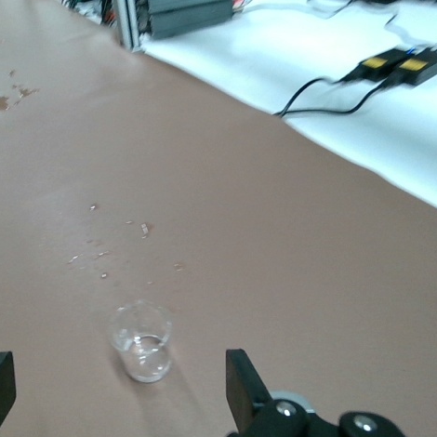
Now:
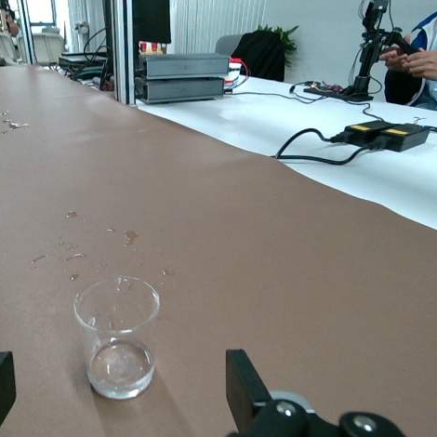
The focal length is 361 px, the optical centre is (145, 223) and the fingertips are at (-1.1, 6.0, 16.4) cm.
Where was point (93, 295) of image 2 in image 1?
[121, 292]
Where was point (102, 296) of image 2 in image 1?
[128, 292]
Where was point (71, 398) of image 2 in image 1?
[111, 385]
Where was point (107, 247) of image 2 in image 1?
[128, 242]
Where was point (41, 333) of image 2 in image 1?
[85, 331]
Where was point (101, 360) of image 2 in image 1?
[131, 357]
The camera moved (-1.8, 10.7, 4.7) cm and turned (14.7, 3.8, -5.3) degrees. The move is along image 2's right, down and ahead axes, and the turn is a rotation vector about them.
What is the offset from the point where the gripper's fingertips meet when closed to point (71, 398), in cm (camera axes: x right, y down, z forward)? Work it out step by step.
In image 1: (111, 385)
Lens distortion: small
With the camera's turn undone = (111, 385) rotated by (-14.7, -3.8, 5.3) degrees = (56, 510)
Disparity in y = 510 − 398 = 112 px
Pixels from centre = 510 − 223 = 287 px
Depth = (focal length × move down − pixels from centre × move ahead) ÷ disparity = (361 × 10.7 − 287 × 4.7) ÷ 112 = (3862.7 − 1348.9) ÷ 112 = 2513.8 ÷ 112 = 22.4 cm
Right of the camera = (x − centre x) × depth ÷ focal length = (71 − 145) × 22.4 ÷ 361 = -4.6 cm
Down from the camera = (y − centre y) × depth ÷ focal length = (398 − 223) × 22.4 ÷ 361 = 10.9 cm
From the fingertips = (right, down, depth) − fingertips = (-4.6, 10.9, 22.4) − (-1.1, 6.0, 16.4) = (-3.5, 4.9, 6.0) cm
If I closed now, would that point be between the fingertips? no
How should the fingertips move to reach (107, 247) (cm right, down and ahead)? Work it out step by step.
In image 1: (128, 242)
Lens distortion: small
With the camera's turn undone = (128, 242) rotated by (-14.7, -3.8, 5.3) degrees = (96, 336)
Disparity in y = 336 − 247 = 89 px
Pixels from centre = 336 − 223 = 113 px
Depth = (focal length × move down − pixels from centre × move ahead) ÷ disparity = (361 × 10.7 − 113 × 4.7) ÷ 89 = (3862.7 − 531.1) ÷ 89 = 3331.6 ÷ 89 = 37.4 cm
Right of the camera = (x − centre x) × depth ÷ focal length = (107 − 145) × 37.4 ÷ 361 = -3.9 cm
Down from the camera = (y − centre y) × depth ÷ focal length = (247 − 223) × 37.4 ÷ 361 = 2.5 cm
From the fingertips = (right, down, depth) − fingertips = (-3.9, 2.5, 37.4) − (-1.1, 6.0, 16.4) = (-2.8, -3.5, 21.0) cm
If I closed now, would that point be between the fingertips? no
